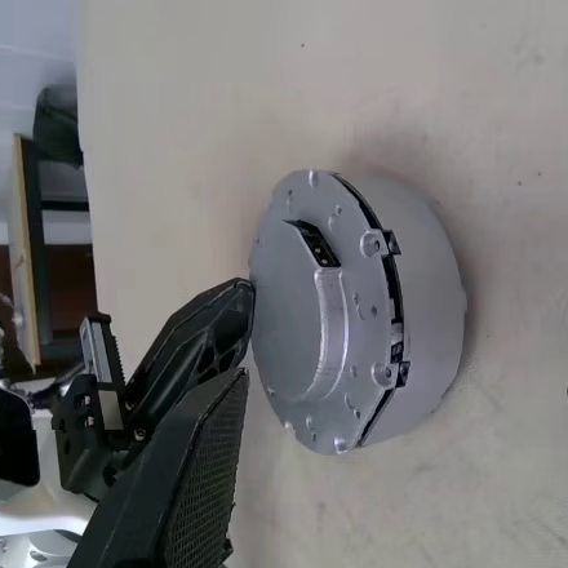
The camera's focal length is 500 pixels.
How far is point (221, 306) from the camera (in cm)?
17.4
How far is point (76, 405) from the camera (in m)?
0.18
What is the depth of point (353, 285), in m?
0.14
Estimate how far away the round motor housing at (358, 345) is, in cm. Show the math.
Real size ≈ 7.9 cm
Opposite edges: (358, 177), (358, 446)
Size in pixels = 446 − 177 = 269 px
Distance = focal length × real size / size in pixels = 500 × 7.9 / 269 = 14.7 cm
